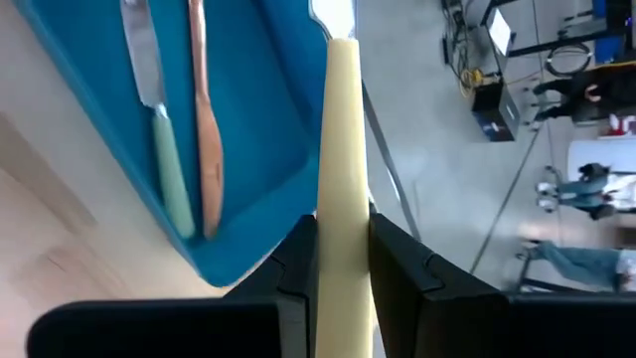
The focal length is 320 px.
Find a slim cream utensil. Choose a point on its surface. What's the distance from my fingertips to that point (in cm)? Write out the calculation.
Where the fingertips would meet: at (346, 231), depth ≈ 10.9 cm
Slim cream utensil: at (343, 129), depth ≈ 10.8 cm
Forward = object depth - fingertip depth = 10.8 - 10.9 = -0.1 cm
Right of the fingertips ≈ -0.1 cm
Down from the fingertips ≈ -3.4 cm
Straight-line distance = √(forward² + right² + down²) = √((-0.1)² + (-0.1)² + (-3.4)²) = 3.4 cm
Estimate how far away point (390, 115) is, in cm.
188.2
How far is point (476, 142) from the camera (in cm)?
273.7
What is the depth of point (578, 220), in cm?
446.4
